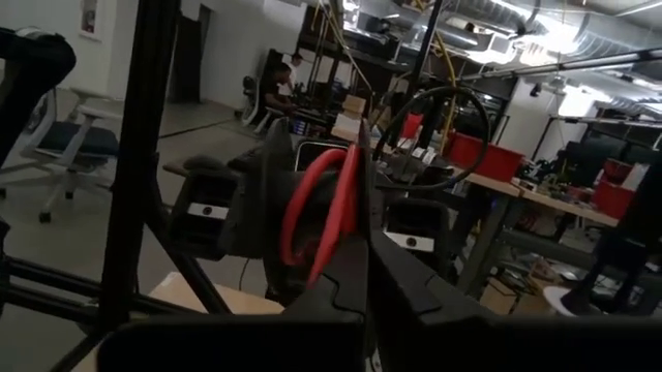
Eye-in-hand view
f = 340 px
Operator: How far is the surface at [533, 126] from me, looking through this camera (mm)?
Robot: Approximately 5097 mm
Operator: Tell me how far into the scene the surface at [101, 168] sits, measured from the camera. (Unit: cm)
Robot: Approximately 226 cm
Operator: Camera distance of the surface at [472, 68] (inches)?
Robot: Approximately 209 in
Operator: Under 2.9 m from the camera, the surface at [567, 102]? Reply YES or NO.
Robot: NO
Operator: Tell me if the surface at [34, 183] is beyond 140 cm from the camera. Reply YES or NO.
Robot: YES
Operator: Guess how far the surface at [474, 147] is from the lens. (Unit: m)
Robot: Approximately 2.08 m
